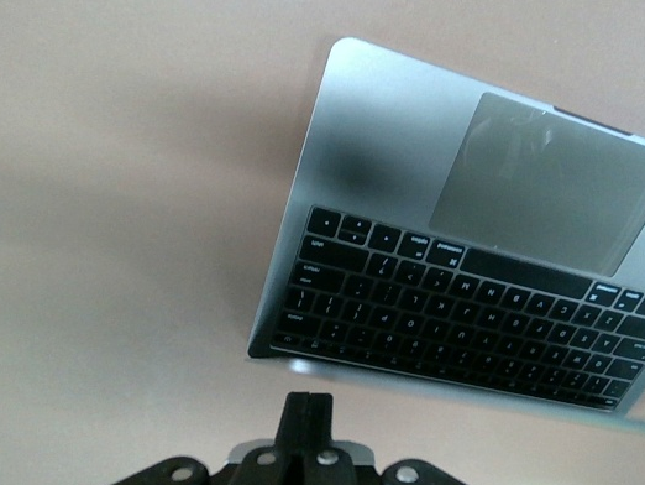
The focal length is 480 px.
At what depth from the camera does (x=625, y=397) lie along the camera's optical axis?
36.2 centimetres

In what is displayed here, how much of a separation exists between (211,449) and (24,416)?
13.4 cm

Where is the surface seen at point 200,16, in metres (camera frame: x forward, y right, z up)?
(0.236, -0.060, 0.111)

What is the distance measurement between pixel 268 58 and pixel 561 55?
0.513 feet

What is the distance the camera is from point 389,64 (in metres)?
0.24

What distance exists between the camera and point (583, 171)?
276mm

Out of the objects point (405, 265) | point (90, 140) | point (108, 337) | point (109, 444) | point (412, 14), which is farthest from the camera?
point (109, 444)

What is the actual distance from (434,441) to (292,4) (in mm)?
326

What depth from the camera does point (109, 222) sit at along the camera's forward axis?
0.926 ft

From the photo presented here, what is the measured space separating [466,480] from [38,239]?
1.220 feet

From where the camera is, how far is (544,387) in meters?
0.35

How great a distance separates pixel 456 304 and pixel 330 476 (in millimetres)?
222

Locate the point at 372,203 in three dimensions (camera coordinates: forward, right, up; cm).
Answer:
(27.8, 2.9, 2.3)

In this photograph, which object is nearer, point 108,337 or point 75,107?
point 75,107

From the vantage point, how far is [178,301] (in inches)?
12.13

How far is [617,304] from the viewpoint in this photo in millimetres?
322

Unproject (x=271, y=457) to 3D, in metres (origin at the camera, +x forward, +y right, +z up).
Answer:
(0.118, -0.013, -0.053)

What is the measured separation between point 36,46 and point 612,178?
12.72 inches

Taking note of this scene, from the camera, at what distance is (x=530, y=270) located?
304 mm

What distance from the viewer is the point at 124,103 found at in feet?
0.83

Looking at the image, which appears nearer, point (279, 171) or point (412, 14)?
point (412, 14)

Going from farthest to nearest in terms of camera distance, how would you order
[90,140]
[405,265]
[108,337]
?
[108,337] > [405,265] > [90,140]

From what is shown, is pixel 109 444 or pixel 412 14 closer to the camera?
pixel 412 14
